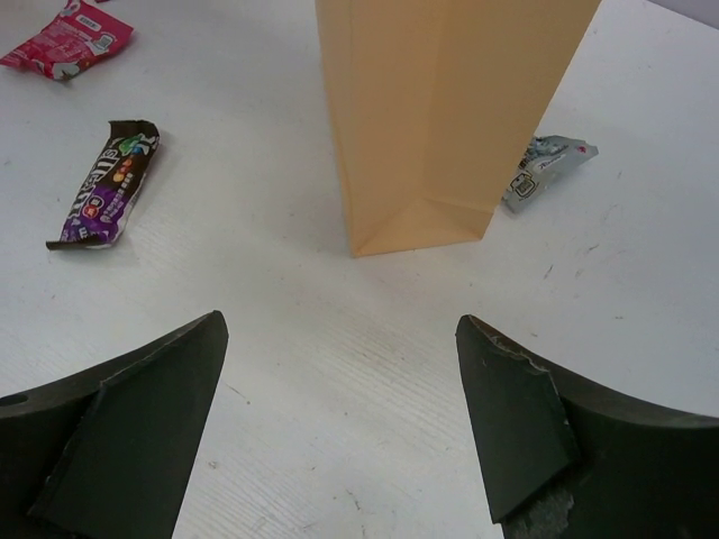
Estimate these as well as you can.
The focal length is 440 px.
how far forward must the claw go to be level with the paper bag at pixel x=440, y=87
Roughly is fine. 0.12 m
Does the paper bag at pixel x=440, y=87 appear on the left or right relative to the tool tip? Right
